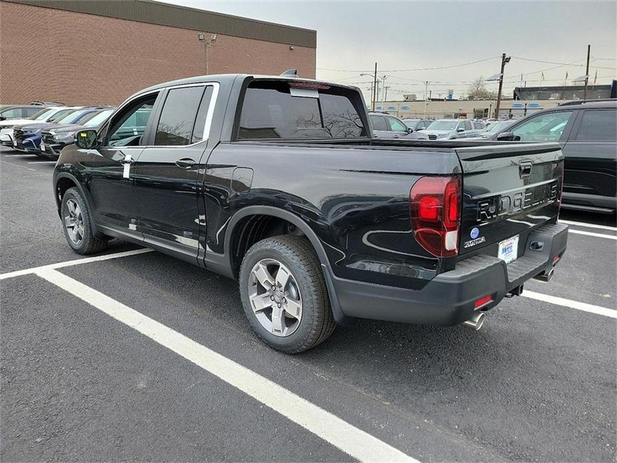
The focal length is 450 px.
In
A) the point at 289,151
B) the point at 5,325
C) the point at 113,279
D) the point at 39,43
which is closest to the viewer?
the point at 289,151

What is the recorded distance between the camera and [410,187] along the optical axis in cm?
239

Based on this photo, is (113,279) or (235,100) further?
(113,279)

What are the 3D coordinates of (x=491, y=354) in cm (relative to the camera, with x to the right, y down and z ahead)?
(131, 88, 323)

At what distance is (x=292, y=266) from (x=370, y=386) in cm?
90

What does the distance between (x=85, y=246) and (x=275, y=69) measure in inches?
2129

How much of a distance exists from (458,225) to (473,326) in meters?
0.67

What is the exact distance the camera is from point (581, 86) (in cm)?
7500

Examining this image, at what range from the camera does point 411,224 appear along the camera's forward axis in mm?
2408

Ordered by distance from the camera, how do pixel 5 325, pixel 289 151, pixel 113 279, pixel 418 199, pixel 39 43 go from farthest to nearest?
pixel 39 43
pixel 113 279
pixel 5 325
pixel 289 151
pixel 418 199

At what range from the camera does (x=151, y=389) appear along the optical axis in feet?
9.04

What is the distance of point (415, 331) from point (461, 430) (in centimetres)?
115

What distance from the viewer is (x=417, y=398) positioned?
2721 mm

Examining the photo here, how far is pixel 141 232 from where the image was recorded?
168 inches

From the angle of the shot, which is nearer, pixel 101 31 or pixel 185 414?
pixel 185 414

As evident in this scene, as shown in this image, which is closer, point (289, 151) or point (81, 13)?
point (289, 151)

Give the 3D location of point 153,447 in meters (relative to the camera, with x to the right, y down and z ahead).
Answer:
(-0.78, 1.09, 2.27)

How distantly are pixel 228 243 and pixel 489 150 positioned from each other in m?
1.90

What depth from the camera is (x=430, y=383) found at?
2.88 metres

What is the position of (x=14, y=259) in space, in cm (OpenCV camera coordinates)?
(-329, 32, 505)

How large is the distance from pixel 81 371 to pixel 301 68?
189 ft

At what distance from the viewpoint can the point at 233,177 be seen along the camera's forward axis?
10.7 feet

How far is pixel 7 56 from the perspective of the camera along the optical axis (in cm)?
3519
